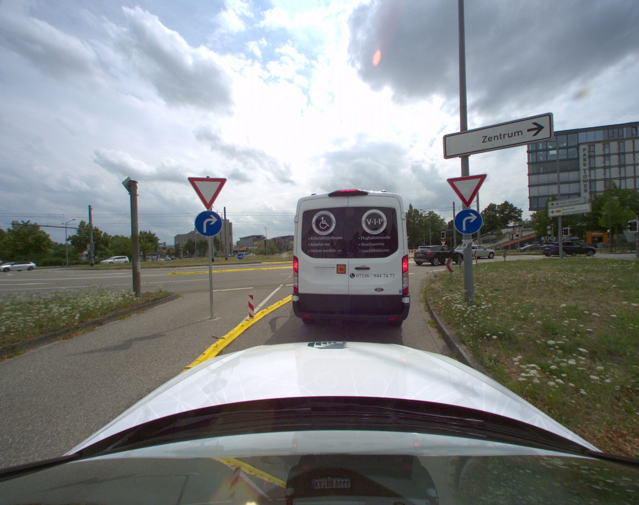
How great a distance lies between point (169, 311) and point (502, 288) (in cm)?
928

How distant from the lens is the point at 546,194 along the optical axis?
60211mm

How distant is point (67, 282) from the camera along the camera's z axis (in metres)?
13.8

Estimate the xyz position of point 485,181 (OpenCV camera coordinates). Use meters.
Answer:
(3.62, -1.54, 5.37)

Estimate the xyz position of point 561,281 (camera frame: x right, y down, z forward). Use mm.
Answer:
(7793, 976, 7838)

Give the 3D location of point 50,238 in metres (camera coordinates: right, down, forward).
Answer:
(-57.08, -2.50, 49.84)

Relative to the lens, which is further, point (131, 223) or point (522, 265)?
point (522, 265)

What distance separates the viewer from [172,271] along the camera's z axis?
1906 centimetres

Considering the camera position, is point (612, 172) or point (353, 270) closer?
point (353, 270)

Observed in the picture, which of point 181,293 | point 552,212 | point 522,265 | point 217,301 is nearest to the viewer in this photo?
point 217,301

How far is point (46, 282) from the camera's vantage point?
48.0 feet

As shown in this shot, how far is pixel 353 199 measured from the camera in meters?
3.99

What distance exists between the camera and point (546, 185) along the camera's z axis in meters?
60.4

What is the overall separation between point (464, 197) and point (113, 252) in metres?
95.7

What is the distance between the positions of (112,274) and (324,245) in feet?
69.6

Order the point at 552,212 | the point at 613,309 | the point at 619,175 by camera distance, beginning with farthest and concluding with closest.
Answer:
1. the point at 619,175
2. the point at 552,212
3. the point at 613,309

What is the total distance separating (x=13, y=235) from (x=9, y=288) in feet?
182

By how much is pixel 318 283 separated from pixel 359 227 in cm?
114

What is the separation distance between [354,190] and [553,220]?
6723cm

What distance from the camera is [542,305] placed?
5.14 m

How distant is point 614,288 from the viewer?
22.1ft

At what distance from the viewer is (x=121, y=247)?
253 ft

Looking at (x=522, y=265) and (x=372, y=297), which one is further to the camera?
(x=522, y=265)
